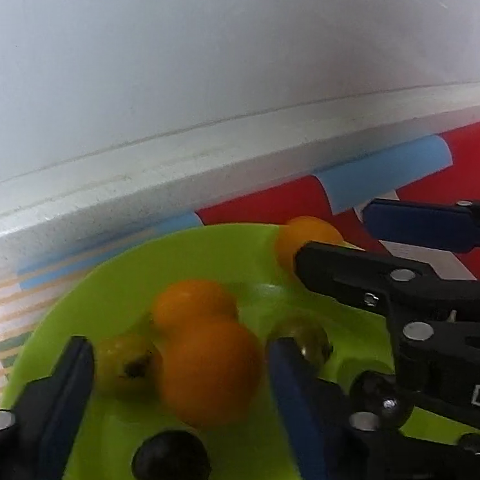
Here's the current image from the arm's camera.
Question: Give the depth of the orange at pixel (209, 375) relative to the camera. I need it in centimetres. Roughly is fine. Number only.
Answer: 14

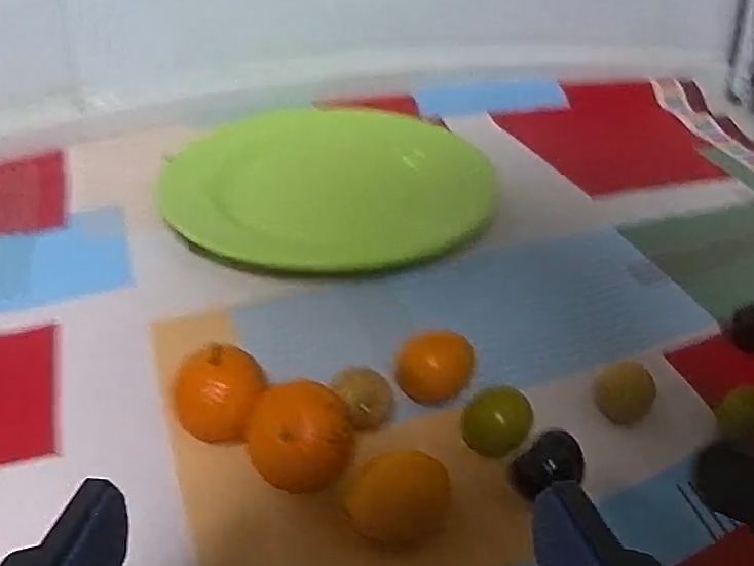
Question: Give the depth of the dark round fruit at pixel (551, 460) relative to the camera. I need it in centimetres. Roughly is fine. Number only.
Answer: 22

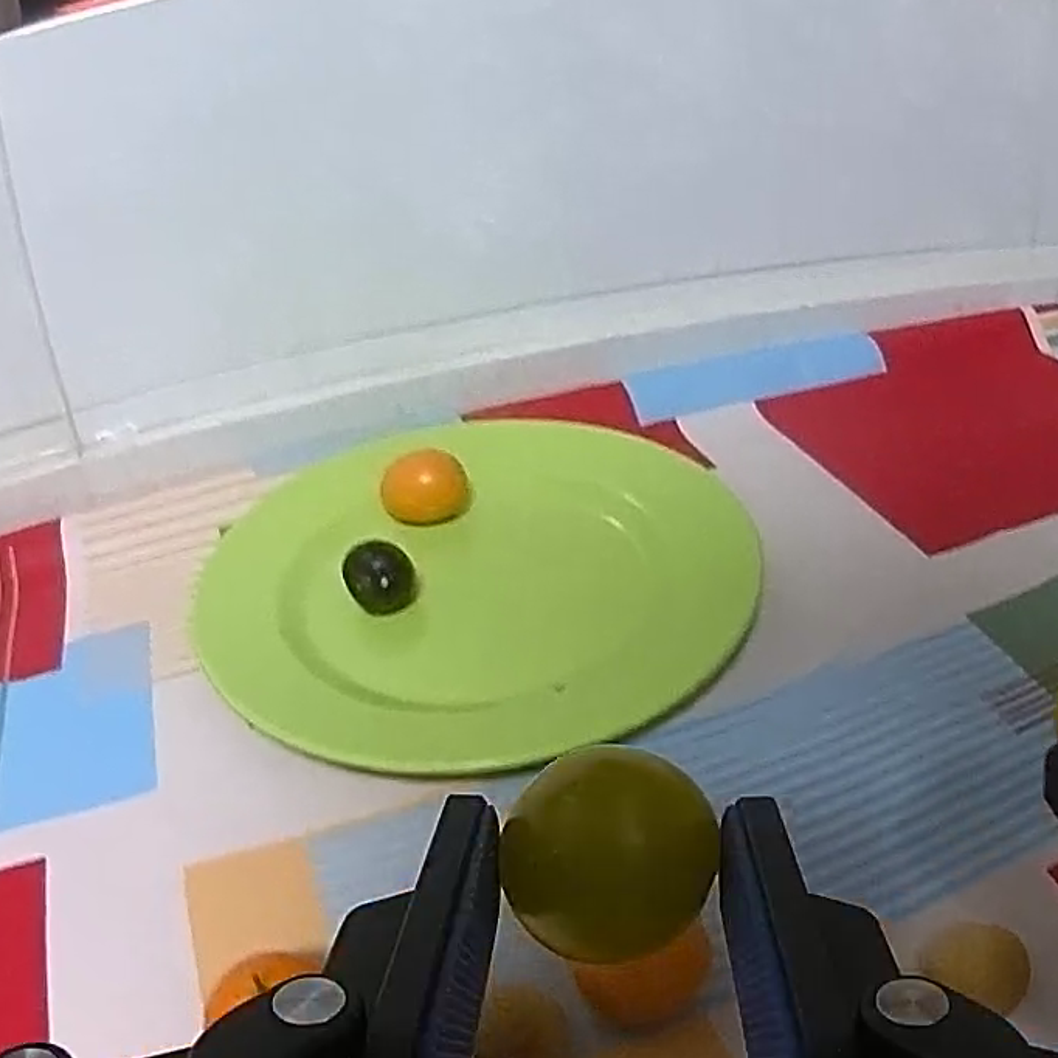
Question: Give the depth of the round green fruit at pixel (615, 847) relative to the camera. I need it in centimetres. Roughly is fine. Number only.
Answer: 11

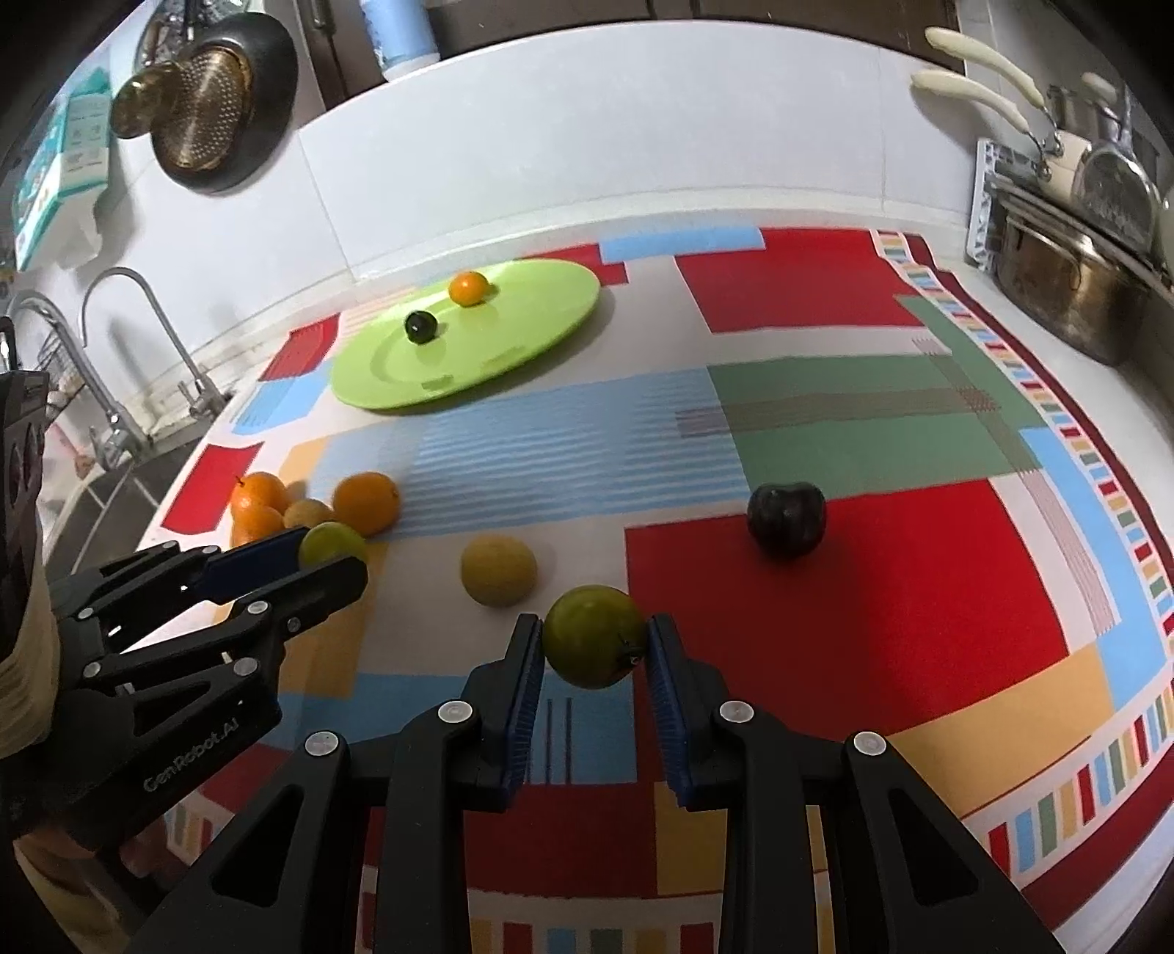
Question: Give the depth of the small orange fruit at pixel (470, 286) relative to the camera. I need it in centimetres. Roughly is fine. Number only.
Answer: 34

